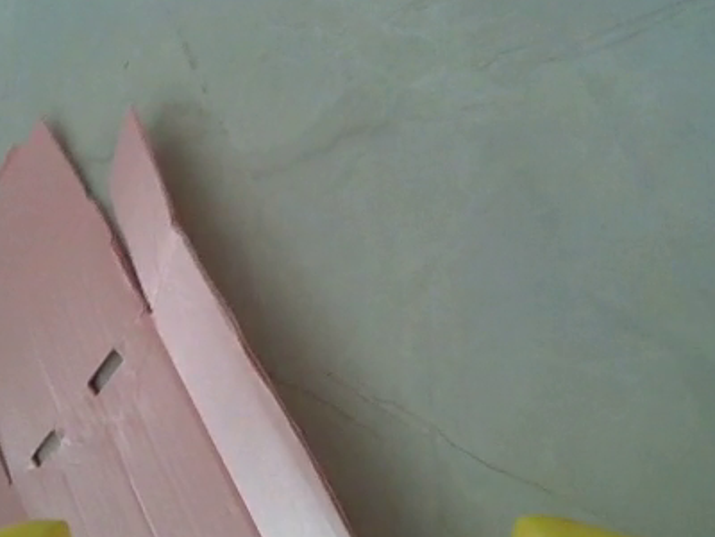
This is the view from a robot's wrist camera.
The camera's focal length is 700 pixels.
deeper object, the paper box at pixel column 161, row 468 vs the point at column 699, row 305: the paper box at pixel column 161, row 468
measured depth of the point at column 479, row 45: 5.5 in
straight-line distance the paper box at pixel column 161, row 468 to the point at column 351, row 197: 3.7 in
